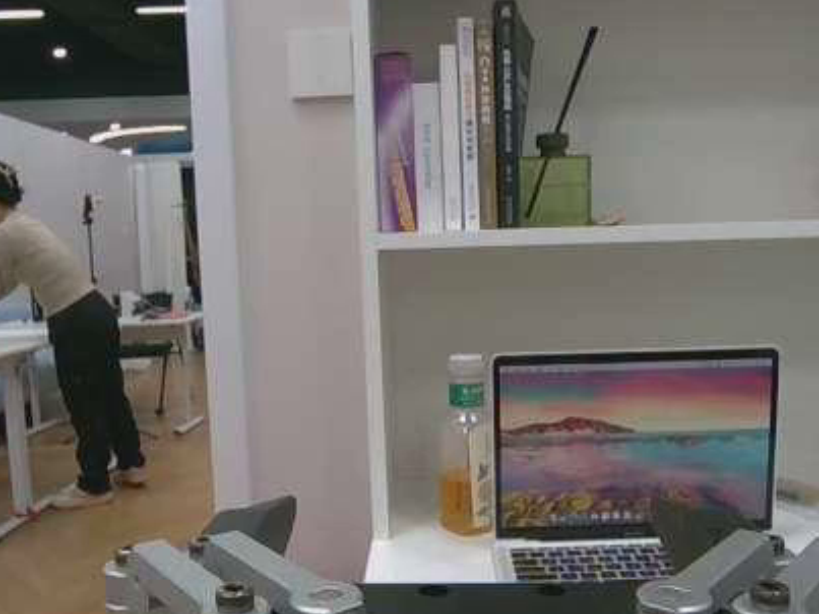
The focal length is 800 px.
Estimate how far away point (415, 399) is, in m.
1.127
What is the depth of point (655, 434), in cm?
83.8
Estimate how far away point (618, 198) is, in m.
1.101
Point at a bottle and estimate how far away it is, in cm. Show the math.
Position in the image: (464, 442)
Edge pixels: (466, 354), (466, 533)
Size in pixels = 533 - 354 = 179 px
True size ~ 20.2 cm
Depth = focal length * true size / size in pixels = 800 * 20.2 / 179 = 90.3 cm
